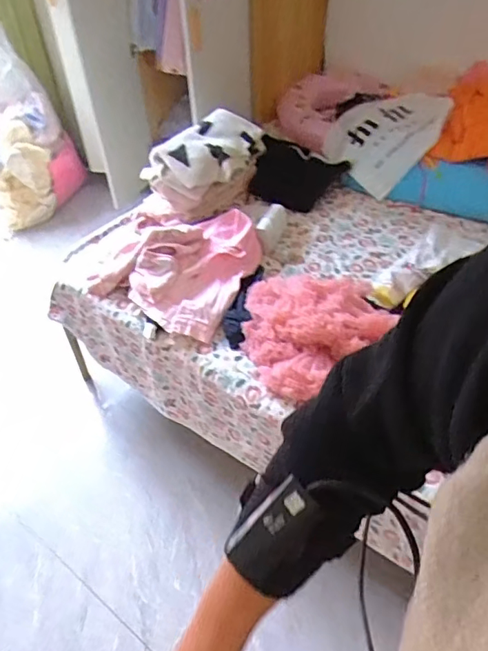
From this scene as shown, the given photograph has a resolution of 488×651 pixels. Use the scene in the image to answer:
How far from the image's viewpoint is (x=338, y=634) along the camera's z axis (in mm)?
1120

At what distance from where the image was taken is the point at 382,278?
55.37 inches

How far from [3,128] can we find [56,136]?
0.752 feet

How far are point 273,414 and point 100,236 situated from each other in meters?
0.84

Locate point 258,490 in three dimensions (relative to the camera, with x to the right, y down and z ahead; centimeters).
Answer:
(1.1, 12.9, 40.8)

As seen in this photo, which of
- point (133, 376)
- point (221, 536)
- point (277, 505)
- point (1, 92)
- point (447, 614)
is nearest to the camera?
point (447, 614)

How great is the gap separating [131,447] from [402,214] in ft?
3.67

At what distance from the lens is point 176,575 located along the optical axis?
4.469 feet

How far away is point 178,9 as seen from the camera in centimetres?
155.5

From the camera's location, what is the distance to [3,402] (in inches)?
74.82

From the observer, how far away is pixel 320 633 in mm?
1126

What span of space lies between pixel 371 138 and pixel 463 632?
5.845 feet

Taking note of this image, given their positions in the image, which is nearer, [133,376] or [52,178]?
[133,376]

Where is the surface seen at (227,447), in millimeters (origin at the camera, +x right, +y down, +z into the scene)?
(-43, 321, 1371)

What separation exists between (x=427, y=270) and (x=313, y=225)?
1.262 ft

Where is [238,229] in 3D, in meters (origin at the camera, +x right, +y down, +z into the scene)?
(-0.017, -0.280, 1.520)

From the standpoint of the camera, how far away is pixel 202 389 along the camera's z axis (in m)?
1.28

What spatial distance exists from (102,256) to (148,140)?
3.819ft

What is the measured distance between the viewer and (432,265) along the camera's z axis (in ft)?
4.78

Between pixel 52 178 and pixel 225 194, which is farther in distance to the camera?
pixel 52 178

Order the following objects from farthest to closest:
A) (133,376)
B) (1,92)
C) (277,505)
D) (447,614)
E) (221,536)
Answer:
1. (1,92)
2. (133,376)
3. (221,536)
4. (277,505)
5. (447,614)

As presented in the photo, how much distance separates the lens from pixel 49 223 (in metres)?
2.47

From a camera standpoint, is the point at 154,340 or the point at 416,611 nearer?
the point at 416,611
